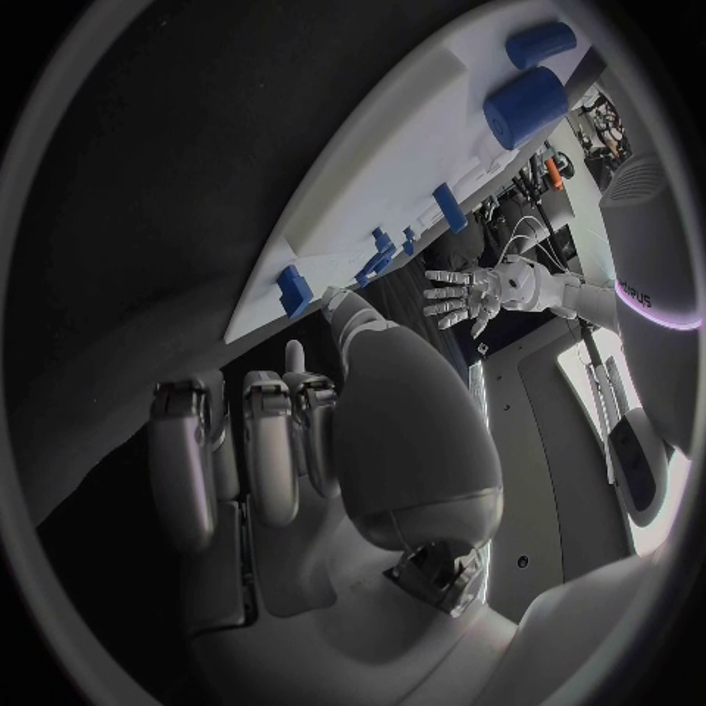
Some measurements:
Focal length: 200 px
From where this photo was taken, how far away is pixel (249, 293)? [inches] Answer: Maybe 5 inches.
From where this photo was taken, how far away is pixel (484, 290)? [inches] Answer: Maybe 15 inches.
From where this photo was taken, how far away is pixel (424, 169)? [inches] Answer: Maybe 4 inches.
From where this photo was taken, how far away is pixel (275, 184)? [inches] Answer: Maybe 3 inches.
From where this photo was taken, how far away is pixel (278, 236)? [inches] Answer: Maybe 4 inches.
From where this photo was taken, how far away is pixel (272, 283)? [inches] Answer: Maybe 5 inches.
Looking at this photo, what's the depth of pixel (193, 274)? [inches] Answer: I'd estimate 3 inches.
